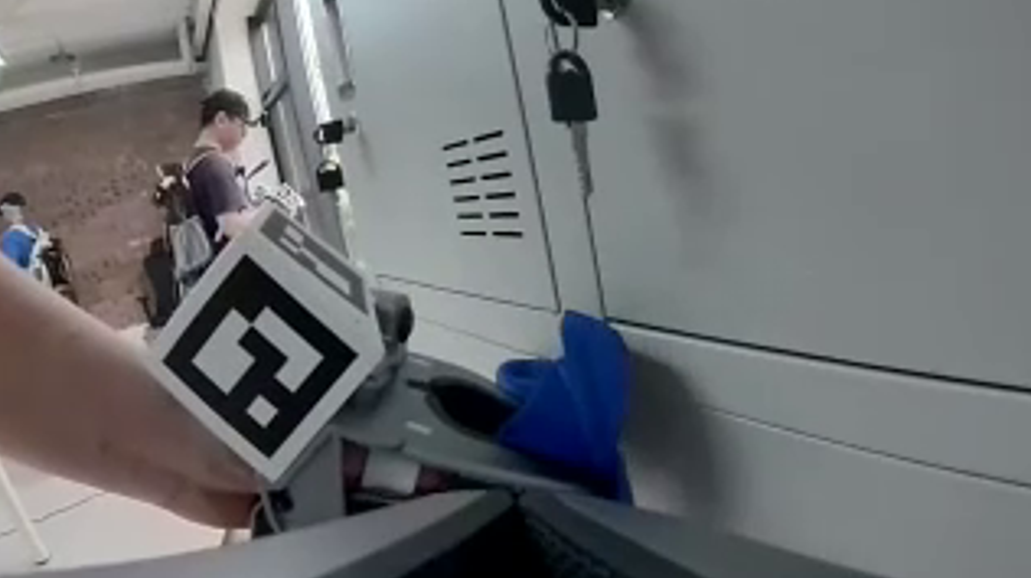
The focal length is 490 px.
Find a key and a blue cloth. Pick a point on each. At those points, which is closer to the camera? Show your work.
Key: pixel (572, 102), depth: about 16.7 cm
Blue cloth: pixel (566, 400), depth: about 20.5 cm
Compare the depths: 16.7 < 20.5
Answer: key
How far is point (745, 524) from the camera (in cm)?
19.1
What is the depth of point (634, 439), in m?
0.235
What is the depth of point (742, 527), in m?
0.192
